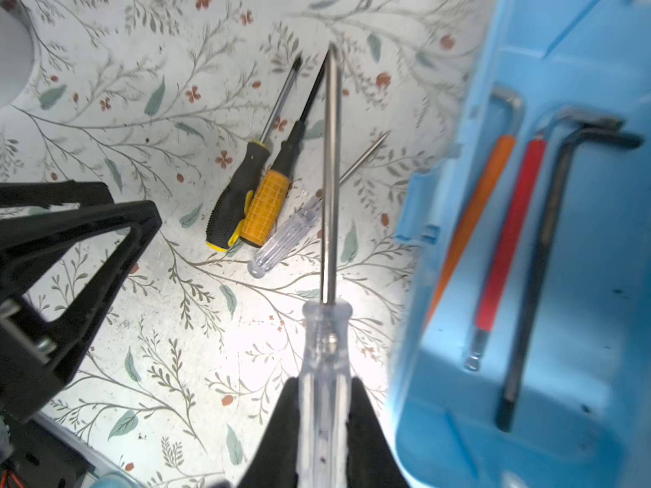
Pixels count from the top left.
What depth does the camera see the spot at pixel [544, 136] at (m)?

The spot at pixel [544, 136] sits about 0.19 metres away.

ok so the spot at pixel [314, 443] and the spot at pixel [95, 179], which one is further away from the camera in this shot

I'd go with the spot at pixel [95, 179].

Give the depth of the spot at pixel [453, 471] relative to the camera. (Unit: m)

Estimated at 0.15 metres.

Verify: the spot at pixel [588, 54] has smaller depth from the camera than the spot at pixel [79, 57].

Yes.

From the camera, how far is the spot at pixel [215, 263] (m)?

Roughly 0.23 metres.

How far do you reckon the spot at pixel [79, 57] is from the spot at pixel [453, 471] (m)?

Looks like 0.42 metres.

